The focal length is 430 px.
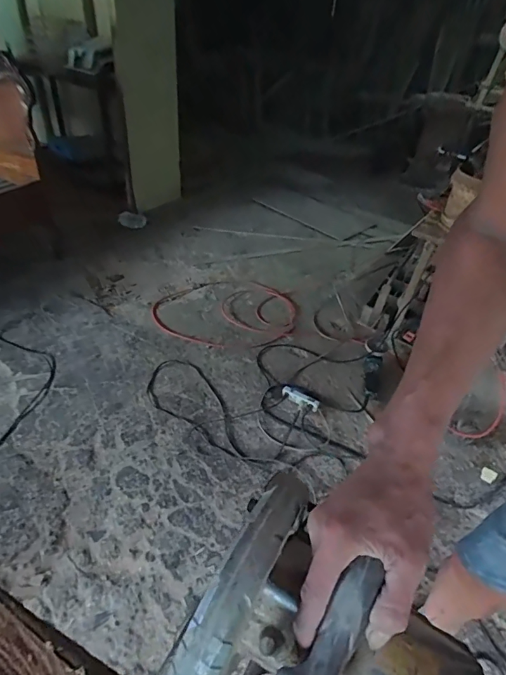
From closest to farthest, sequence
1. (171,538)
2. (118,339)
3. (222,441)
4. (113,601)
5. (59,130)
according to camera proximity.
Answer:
(113,601) → (171,538) → (222,441) → (118,339) → (59,130)

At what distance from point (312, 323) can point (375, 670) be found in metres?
1.647

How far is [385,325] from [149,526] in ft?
4.094

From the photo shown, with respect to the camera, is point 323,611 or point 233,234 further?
point 233,234

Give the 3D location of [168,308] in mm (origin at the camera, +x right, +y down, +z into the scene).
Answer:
(-370, -126, 1884)

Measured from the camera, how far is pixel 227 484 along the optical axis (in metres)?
1.283

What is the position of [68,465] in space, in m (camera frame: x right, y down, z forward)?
(-0.573, 0.397, 1.306)

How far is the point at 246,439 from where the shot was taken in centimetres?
141.2

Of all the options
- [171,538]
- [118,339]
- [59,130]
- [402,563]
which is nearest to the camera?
[402,563]

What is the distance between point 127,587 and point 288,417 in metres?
0.720

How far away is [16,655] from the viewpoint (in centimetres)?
38.7

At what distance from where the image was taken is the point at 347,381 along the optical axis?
1.629 metres

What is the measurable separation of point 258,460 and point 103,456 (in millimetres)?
490

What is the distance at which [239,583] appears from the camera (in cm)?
31.7

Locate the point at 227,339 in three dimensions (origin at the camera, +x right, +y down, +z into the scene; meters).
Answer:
(-0.105, 0.010, 1.752)

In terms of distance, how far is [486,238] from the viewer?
404 mm

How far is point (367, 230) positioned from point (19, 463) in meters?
2.222

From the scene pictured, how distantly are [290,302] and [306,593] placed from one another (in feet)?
5.643

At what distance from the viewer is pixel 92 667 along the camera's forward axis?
0.388 m

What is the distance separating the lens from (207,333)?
177.8 cm

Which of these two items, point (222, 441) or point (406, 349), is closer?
point (222, 441)

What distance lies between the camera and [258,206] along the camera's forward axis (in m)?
2.578

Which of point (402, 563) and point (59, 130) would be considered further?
point (59, 130)
